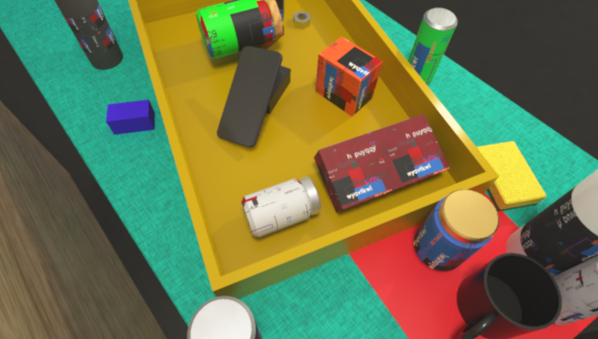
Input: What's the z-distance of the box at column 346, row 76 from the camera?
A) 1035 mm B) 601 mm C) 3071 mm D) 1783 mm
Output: B
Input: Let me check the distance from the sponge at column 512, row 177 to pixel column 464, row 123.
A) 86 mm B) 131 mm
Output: B
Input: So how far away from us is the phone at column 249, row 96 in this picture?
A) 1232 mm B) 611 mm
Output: B
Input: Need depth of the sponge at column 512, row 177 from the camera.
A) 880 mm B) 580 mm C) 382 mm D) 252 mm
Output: B
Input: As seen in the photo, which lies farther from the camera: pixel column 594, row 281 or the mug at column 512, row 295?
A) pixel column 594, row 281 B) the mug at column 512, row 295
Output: B
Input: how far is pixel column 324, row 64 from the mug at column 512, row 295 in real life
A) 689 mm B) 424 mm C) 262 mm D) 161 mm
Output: B
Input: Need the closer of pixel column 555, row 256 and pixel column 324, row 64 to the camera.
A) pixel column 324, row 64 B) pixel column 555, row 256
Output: B
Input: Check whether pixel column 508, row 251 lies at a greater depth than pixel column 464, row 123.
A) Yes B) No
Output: B
